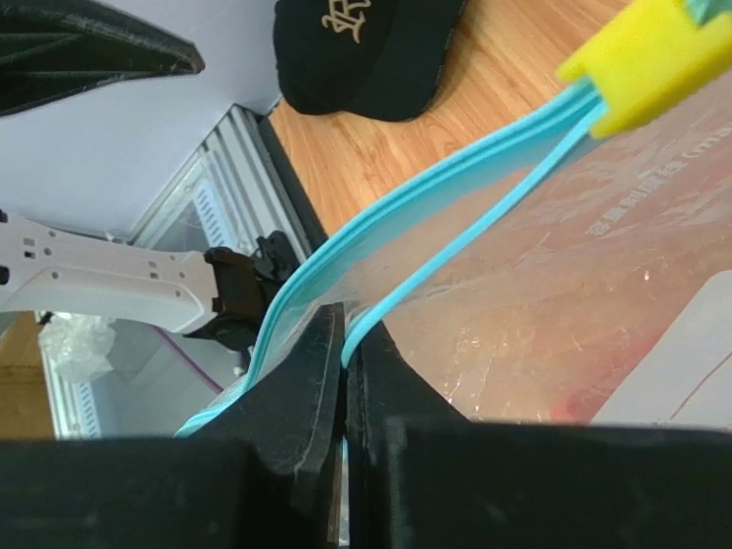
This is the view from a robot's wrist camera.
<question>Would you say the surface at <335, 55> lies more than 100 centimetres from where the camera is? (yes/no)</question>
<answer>no</answer>
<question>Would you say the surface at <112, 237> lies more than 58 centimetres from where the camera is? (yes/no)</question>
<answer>yes</answer>
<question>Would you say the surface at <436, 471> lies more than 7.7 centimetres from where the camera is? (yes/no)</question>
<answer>no</answer>
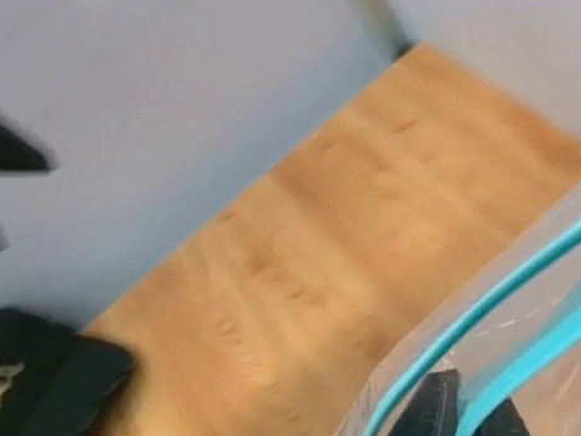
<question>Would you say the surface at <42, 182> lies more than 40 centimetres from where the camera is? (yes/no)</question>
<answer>yes</answer>
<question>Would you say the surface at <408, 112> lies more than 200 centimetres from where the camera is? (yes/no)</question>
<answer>no</answer>
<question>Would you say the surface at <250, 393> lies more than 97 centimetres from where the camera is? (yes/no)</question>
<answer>no</answer>
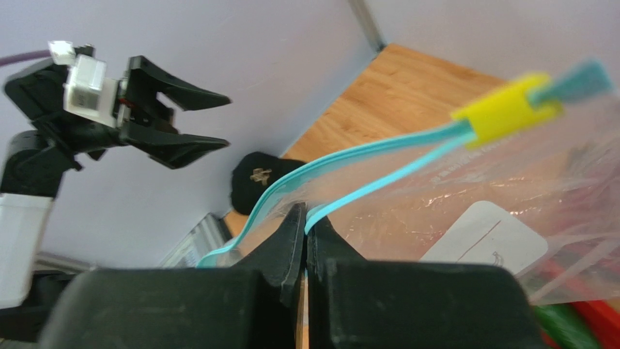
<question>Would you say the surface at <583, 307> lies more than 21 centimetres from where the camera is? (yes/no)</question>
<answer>yes</answer>
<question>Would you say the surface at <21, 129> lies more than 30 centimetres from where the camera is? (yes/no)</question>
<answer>yes</answer>
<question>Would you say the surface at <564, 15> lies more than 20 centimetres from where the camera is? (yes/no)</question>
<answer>yes</answer>
